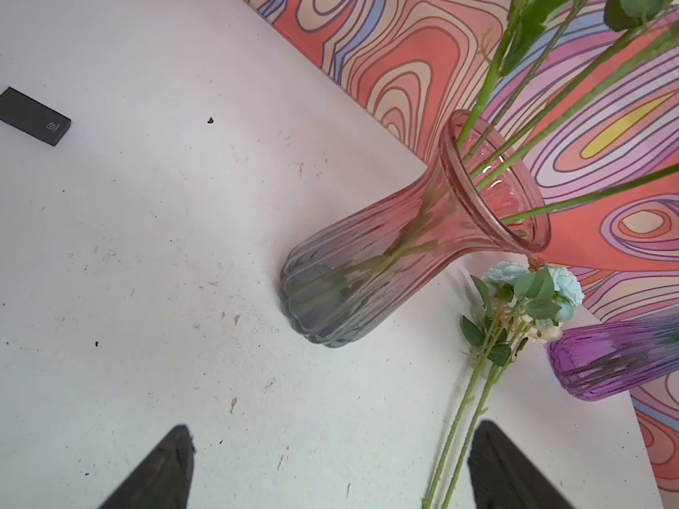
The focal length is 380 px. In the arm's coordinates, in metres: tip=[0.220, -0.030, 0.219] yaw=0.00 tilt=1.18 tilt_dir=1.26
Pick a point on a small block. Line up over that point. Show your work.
Small block: at (30, 115)
Going straight down, the gripper lands at: (116, 492)
Gap right in the image ~ -0.130 m
Gap up in the image ~ 0.224 m
Image right, in the arm's axes = (cos(yaw), sin(yaw)) = (cos(0.00), sin(0.00)) = (1.000, 0.000)
Image up, in the arm's axes = (-sin(yaw), cos(yaw)) = (0.000, 1.000)
Move = gap right * image right + gap up * image up = -0.130 * (1.000, 0.000) + 0.224 * (0.000, 1.000) = (-0.130, 0.224) m
New position = tip + move = (0.220, -0.030) + (-0.130, 0.224) = (0.090, 0.194) m
Distance to move = sqrt((-0.130)**2 + 0.224**2) = 0.259 m
Lined up to begin with (within 0.02 m)? 0.259 >= 0.02, so no
